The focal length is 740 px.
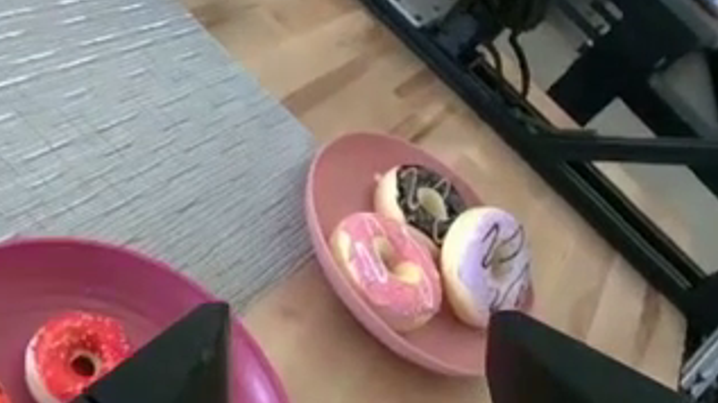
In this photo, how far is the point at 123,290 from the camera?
368 millimetres

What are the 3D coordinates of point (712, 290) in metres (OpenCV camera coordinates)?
(0.342, 0.087, 0.737)

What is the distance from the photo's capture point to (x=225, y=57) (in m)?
0.582

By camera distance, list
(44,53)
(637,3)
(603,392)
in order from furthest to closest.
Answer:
(637,3) → (44,53) → (603,392)

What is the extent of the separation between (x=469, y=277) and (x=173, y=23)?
0.299 meters

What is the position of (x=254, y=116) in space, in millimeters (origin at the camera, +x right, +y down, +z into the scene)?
(-81, -65, 561)

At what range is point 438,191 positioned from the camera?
54.7 cm

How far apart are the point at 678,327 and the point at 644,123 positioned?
32.9cm

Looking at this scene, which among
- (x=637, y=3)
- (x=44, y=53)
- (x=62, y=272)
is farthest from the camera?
(x=637, y=3)

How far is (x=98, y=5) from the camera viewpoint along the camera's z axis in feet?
1.716

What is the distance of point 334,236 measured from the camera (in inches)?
18.35

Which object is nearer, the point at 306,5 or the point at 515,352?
the point at 515,352

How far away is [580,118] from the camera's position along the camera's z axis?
1049 mm

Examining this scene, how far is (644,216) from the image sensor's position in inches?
30.72

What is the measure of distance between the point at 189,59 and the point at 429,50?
282 mm

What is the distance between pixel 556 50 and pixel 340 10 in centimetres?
44.7

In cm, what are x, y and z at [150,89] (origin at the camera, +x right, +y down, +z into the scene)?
(-14.7, -7.8, 50.5)

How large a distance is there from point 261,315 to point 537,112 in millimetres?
467

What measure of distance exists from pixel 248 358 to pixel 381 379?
0.400 ft

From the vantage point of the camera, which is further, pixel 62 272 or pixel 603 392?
pixel 62 272

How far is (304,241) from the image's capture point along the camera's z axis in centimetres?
50.8

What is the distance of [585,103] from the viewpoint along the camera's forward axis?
41.38 inches

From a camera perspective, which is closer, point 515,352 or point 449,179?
point 515,352
